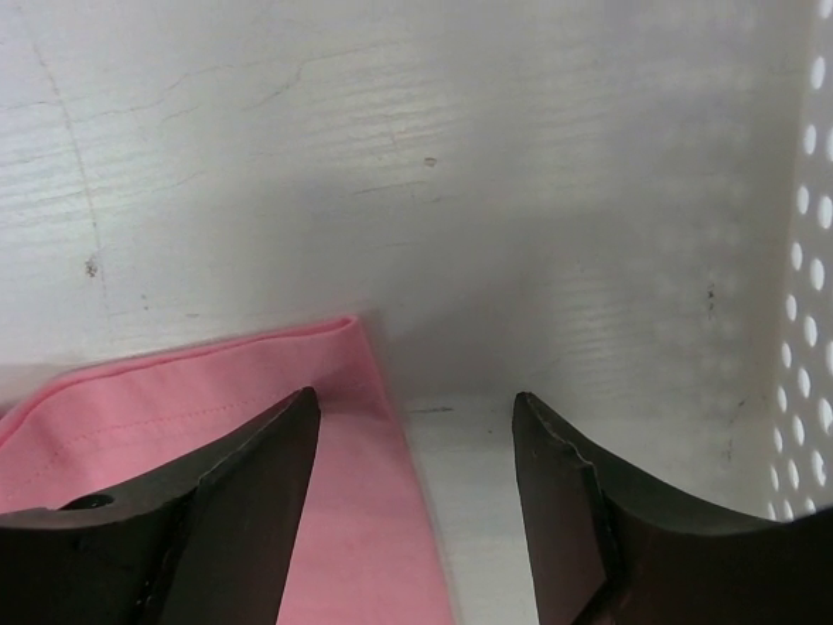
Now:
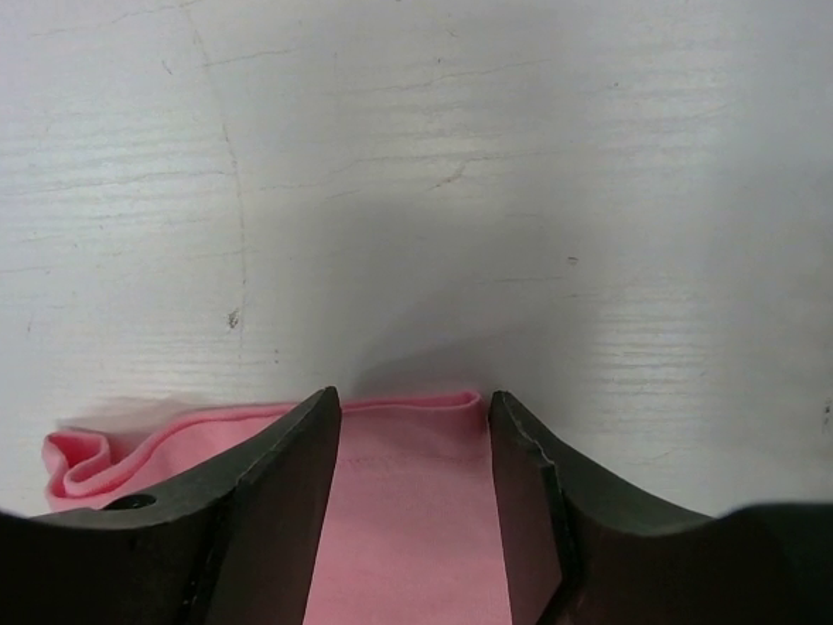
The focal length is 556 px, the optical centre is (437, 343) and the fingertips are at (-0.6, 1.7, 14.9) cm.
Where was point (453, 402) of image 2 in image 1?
[328, 327]
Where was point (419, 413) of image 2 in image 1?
[295, 344]
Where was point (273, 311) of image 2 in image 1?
[133, 254]
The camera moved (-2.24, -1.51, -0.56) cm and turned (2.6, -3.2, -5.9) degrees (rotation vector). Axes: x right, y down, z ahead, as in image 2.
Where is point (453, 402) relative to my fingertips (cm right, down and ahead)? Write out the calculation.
Match in image 1: (328, 327)
Lens distortion: small
With the camera's turn undone = (328, 327) rotated by (-2.6, 3.2, 5.9) degrees = (361, 343)
Disparity in x = 361 - 453 = -92 px
Pixels from centre = 361 - 437 = -76 px
Depth = (focal length * move right - pixels from centre * move ahead) / disparity = (556 * (-2.24) - (-76) * (-0.56)) / (-92) = (-1245.44 - 42.56) / (-92) = -1288 / (-92) = 14.0 cm
Right of the camera = (x - centre x) * depth / focal length = (453 - 437) * 14.0 / 556 = 0.4 cm
Down from the camera = (y - centre y) * depth / focal length = (402 - 343) * 14.0 / 556 = 1.5 cm
From the fingertips = (right, down, depth) - fingertips = (0.4, 1.5, 14.0) - (-0.6, 1.7, 14.9) = (1.0, -0.2, -0.9) cm
If I closed now, would that point be between the fingertips? yes
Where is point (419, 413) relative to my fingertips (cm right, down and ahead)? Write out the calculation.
Match in image 1: (295, 344)
Lens distortion: small
With the camera's turn undone = (295, 344) rotated by (-2.6, 3.2, 5.9) degrees = (327, 356)
Disparity in x = 327 - 419 = -92 px
Pixels from centre = 327 - 437 = -110 px
Depth = (focal length * move right - pixels from centre * move ahead) / disparity = (556 * (-2.24) - (-110) * (-0.56)) / (-92) = (-1245.44 - 61.6) / (-92) = -1307.04 / (-92) = 14.2 cm
Right of the camera = (x - centre x) * depth / focal length = (419 - 437) * 14.2 / 556 = -0.5 cm
Down from the camera = (y - centre y) * depth / focal length = (413 - 343) * 14.2 / 556 = 1.8 cm
From the fingertips = (right, down, depth) - fingertips = (-0.5, 1.8, 14.2) - (-0.6, 1.7, 14.9) = (0.1, 0.1, -0.7) cm
If I closed now, would that point be between the fingertips? yes
